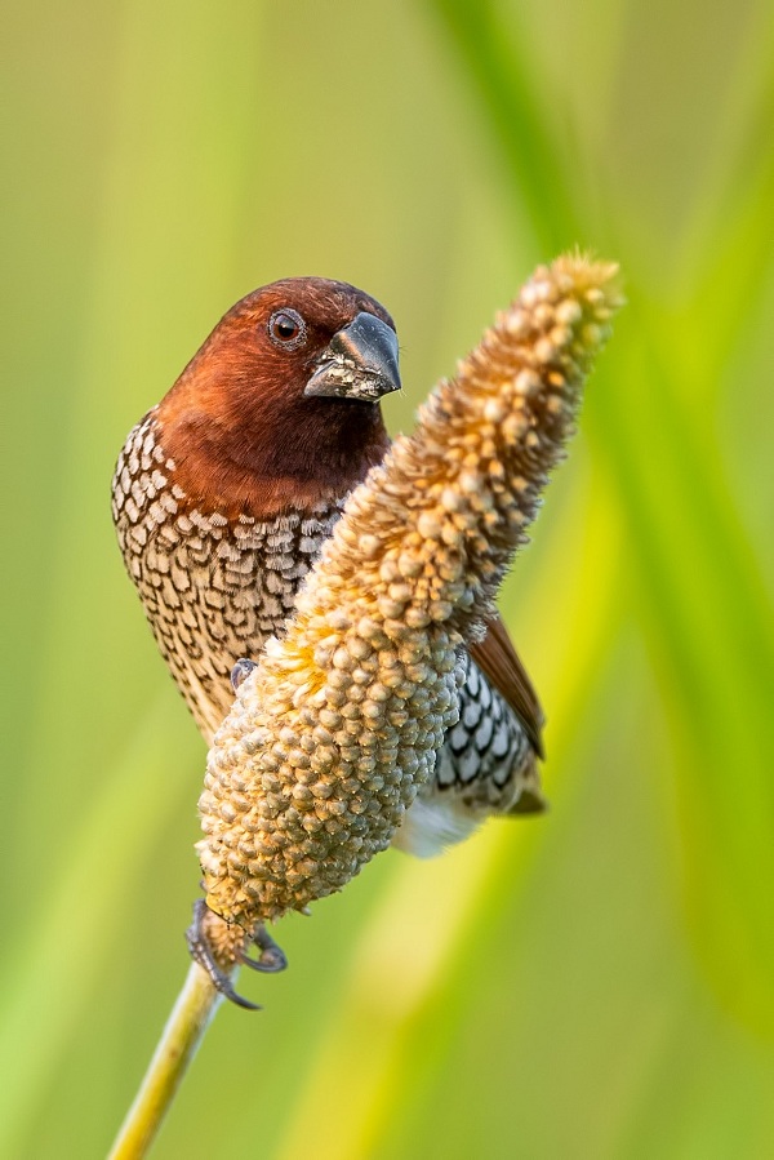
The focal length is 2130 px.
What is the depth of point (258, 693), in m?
0.185
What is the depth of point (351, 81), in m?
0.321
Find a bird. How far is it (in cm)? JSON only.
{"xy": [277, 514], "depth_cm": 24.0}
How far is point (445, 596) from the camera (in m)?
0.168
